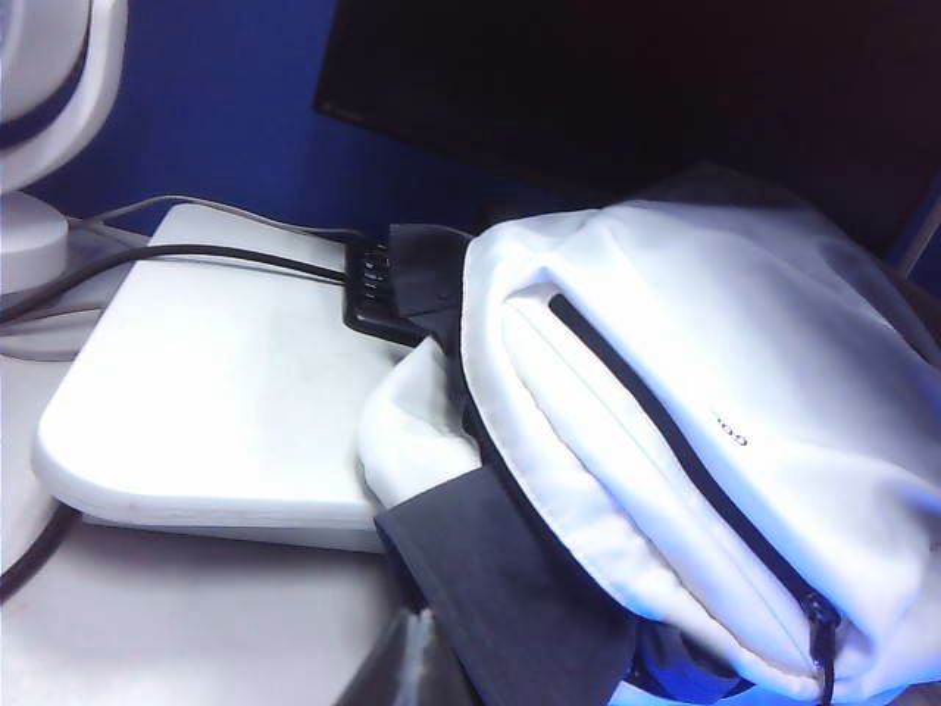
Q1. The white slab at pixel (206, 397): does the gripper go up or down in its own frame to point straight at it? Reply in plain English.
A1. In the gripper frame, pointing straight at the white slab at pixel (206, 397) requires the gripper to move down.

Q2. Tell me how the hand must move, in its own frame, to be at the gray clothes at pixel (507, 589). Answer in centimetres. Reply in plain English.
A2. In gripper coordinates, the offset from the fingertips to the gray clothes at pixel (507, 589) is 1.8cm right, 13.6cm down and 12.7cm forward.

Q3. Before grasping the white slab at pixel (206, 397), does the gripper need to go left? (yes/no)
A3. yes

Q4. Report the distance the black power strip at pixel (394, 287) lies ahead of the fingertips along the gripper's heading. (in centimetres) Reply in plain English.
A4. For the fingertips to be even with the black power strip at pixel (394, 287), the arm must advance 33.0cm.

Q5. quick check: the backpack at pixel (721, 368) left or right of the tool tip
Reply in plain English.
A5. Measured against the claw, the backpack at pixel (721, 368) lies right.

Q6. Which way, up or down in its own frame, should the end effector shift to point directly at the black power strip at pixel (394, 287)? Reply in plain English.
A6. For pointing at the black power strip at pixel (394, 287), the required vertical shift in the gripper's frame is down.

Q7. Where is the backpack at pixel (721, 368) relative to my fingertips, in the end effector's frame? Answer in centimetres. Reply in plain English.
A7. Measured from the fingertips in the gripper frame, the backpack at pixel (721, 368) lies 11.5cm right, 7.3cm down and 19.9cm forward.

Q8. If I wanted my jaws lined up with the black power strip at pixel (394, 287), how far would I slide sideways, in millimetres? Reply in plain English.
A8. With respect to the gripper tips, the lateral displacement of the black power strip at pixel (394, 287) is 51mm left.

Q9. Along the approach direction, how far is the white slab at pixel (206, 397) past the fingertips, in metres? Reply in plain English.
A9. The forward offset of the white slab at pixel (206, 397) from the gripper's fingertips along the gripper's pointing direction is 0.233m.

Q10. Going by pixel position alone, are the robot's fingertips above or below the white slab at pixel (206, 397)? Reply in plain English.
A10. The robot's fingertips appear below the white slab at pixel (206, 397) in the image.

